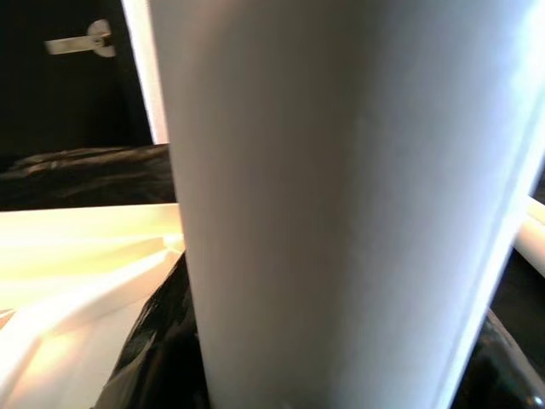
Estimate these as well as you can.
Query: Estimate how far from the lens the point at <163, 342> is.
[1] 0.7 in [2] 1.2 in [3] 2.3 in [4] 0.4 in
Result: [3] 2.3 in
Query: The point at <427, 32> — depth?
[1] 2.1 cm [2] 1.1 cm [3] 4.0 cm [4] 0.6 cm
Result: [3] 4.0 cm
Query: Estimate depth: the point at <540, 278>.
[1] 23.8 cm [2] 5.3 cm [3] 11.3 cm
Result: [1] 23.8 cm
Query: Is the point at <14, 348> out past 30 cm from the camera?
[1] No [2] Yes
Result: [1] No
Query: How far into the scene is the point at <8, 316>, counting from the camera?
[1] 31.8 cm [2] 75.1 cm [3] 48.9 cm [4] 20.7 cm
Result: [4] 20.7 cm
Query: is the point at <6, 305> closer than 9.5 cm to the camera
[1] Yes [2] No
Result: [2] No
